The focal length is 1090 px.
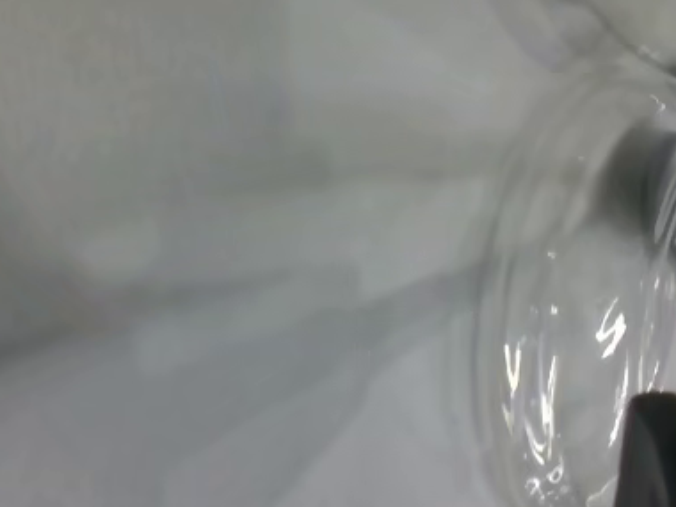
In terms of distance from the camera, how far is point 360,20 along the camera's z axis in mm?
151

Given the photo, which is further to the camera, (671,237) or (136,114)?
(671,237)

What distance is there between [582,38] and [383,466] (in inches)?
3.55

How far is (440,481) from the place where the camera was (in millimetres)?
187

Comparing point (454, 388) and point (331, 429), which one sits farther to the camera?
point (454, 388)

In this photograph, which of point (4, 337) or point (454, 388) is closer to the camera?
point (4, 337)

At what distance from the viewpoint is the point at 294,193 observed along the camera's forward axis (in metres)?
0.14

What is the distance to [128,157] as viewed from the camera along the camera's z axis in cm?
12.1

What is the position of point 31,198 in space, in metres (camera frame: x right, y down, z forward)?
(-0.031, -0.006, 0.112)

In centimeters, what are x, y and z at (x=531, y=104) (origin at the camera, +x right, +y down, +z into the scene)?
(3.4, -2.7, 19.3)

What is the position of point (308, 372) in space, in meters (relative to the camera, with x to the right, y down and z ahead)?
(-0.004, 0.017, 0.153)

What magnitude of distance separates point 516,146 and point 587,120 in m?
0.03

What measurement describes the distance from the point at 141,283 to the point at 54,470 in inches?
0.89

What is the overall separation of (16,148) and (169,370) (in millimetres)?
35

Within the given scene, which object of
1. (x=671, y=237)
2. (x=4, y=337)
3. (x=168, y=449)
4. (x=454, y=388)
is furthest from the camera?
(x=671, y=237)

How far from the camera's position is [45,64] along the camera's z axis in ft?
0.36

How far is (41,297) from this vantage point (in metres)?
0.11

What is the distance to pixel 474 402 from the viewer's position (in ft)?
0.63

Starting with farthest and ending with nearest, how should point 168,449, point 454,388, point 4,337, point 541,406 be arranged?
point 541,406 > point 454,388 > point 168,449 > point 4,337

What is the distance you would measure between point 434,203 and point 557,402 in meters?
0.07

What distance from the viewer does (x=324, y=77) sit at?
0.480 ft

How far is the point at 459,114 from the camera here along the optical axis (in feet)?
0.57

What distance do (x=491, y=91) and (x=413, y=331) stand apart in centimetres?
4.3
